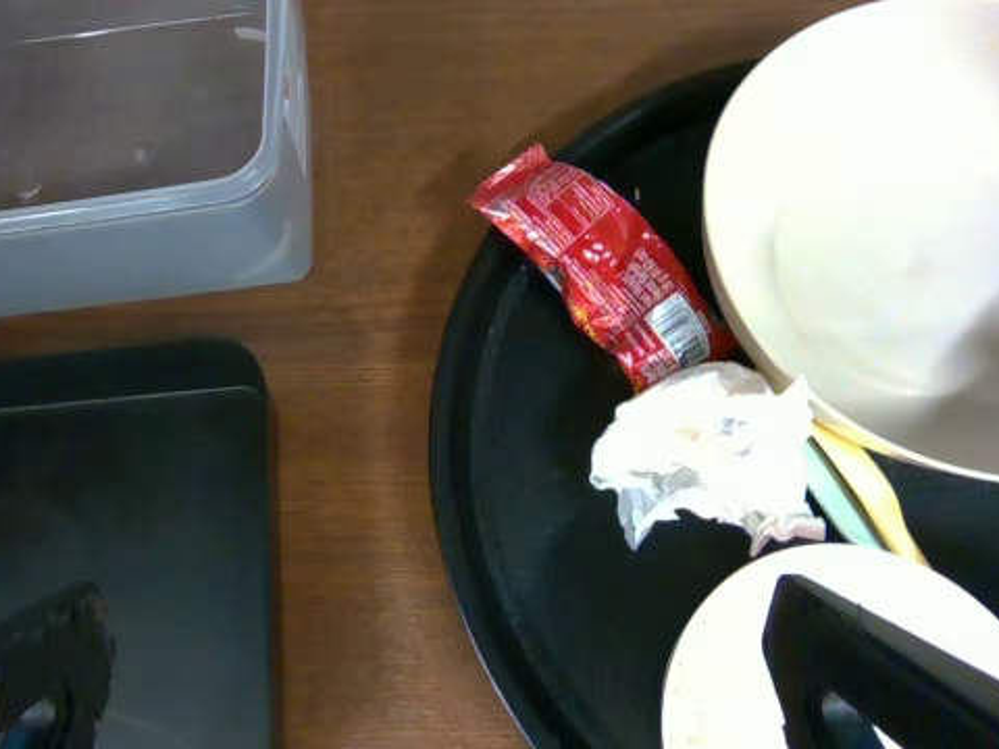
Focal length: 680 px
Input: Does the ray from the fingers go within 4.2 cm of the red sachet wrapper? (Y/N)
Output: N
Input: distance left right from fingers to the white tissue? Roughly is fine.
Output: Relative to the jaws, the side-to-side position of the white tissue is 9 cm to the right.
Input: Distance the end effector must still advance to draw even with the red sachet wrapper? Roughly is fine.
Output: The axial distance from the jaws to the red sachet wrapper is 18 cm.
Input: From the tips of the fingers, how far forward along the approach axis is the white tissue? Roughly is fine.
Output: The along-axis distance from the fingertips to the white tissue works out to 14 cm.
